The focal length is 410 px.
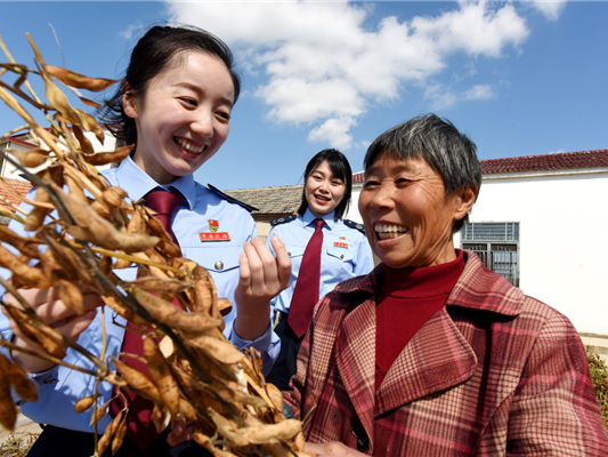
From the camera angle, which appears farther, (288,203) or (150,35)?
(288,203)

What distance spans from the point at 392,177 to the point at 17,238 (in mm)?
1267

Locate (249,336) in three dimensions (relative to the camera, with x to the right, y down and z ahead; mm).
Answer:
(-190, 376, 1440)

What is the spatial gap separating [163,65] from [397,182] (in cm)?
98

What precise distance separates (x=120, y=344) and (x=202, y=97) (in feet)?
2.92

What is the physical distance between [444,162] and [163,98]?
3.41ft

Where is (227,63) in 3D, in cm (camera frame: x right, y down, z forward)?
(-32, -69, 173)

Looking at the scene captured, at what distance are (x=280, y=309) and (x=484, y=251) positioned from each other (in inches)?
395

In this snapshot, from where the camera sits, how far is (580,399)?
3.63 feet

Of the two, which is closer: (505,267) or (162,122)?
(162,122)

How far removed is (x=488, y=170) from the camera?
40.7ft

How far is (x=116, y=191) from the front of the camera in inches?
25.1

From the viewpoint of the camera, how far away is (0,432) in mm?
3565

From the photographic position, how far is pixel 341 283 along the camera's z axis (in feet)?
6.21

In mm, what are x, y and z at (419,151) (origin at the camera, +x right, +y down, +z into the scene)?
(429, -286, 1517)

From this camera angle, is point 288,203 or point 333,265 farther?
point 288,203

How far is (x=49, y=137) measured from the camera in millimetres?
662

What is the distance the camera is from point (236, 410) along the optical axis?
2.21 feet

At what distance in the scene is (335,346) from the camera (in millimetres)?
1656

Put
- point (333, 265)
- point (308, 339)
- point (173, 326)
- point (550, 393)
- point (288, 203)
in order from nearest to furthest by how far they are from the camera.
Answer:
point (173, 326) < point (550, 393) < point (308, 339) < point (333, 265) < point (288, 203)

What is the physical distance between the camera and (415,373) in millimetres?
1352

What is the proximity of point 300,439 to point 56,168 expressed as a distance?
633 millimetres

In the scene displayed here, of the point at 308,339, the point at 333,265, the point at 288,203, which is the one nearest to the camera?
the point at 308,339
